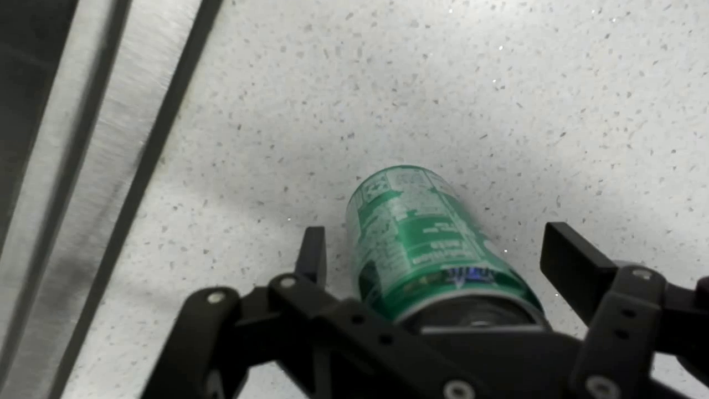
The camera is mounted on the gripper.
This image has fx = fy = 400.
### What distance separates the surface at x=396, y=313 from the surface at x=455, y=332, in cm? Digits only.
2.2

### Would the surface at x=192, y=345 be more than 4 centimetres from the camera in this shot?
yep

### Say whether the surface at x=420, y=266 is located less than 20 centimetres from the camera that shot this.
yep

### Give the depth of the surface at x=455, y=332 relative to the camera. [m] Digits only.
0.096

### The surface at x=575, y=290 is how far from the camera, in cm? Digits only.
13.7

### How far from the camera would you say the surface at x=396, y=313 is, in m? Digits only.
0.113

